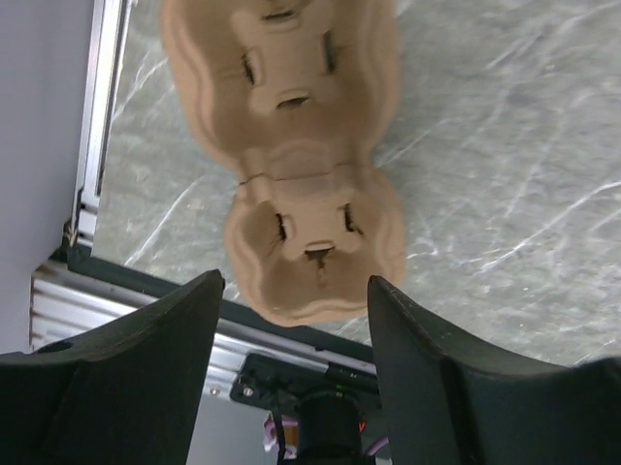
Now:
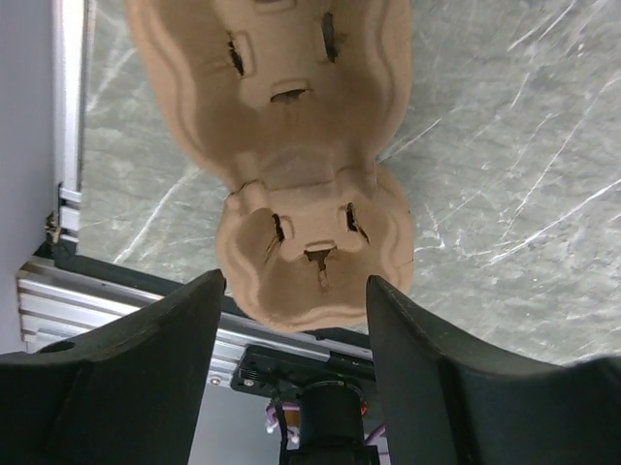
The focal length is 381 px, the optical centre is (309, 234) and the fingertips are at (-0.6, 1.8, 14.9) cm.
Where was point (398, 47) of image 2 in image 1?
[387, 54]
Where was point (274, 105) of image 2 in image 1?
[280, 110]
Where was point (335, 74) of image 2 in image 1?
[333, 84]
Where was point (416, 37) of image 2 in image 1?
[404, 57]
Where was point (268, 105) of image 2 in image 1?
[275, 110]
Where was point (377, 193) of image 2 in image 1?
[370, 184]
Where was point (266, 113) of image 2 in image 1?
[273, 117]
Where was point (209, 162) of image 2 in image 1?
[221, 154]
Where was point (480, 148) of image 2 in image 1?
[467, 158]
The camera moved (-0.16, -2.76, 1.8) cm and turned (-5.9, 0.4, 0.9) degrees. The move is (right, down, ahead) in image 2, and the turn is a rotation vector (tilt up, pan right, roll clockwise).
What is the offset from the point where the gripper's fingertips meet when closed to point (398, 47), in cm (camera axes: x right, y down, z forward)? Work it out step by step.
In image 1: (387, 54)
Lens distortion: small
With the camera's turn undone = (387, 54) rotated by (5.9, -0.4, -0.9) degrees = (385, 2)
Disparity in y = 2 - 47 = -45 px
Pixels from centre = 2 - 234 = -232 px
Depth = (focal length * move down - pixels from centre * move ahead) / disparity = (381 * (-2.76) - (-232) * 1.8) / (-45) = (-1051.56 - (-417.6)) / (-45) = -633.96 / (-45) = 14.1 cm
Right of the camera = (x - centre x) * depth / focal length = (398 - 309) * 14.1 / 381 = 3.3 cm
Down from the camera = (y - centre y) * depth / focal length = (47 - 234) * 14.1 / 381 = -6.9 cm
Offset = (right, down, depth) - fingertips = (3.3, -6.9, 14.1) - (-0.6, 1.8, 14.9) = (3.9, -8.7, -0.8) cm
Would the fingertips close on that exact spot? no
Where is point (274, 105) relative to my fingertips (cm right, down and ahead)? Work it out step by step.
In image 1: (280, 110)
Lens distortion: small
With the camera's turn undone = (280, 110) rotated by (5.9, -0.4, -0.9) degrees = (274, 65)
Disparity in y = 65 - 105 = -40 px
Pixels from centre = 65 - 234 = -169 px
Depth = (focal length * move down - pixels from centre * move ahead) / disparity = (381 * (-2.76) - (-169) * 1.8) / (-40) = (-1051.56 - (-304.2)) / (-40) = -747.36 / (-40) = 18.7 cm
Right of the camera = (x - centre x) * depth / focal length = (274 - 309) * 18.7 / 381 = -1.7 cm
Down from the camera = (y - centre y) * depth / focal length = (105 - 234) * 18.7 / 381 = -6.3 cm
Offset = (right, down, depth) - fingertips = (-1.7, -6.3, 18.7) - (-0.6, 1.8, 14.9) = (-1.1, -8.1, 3.8) cm
Would the fingertips close on that exact spot? no
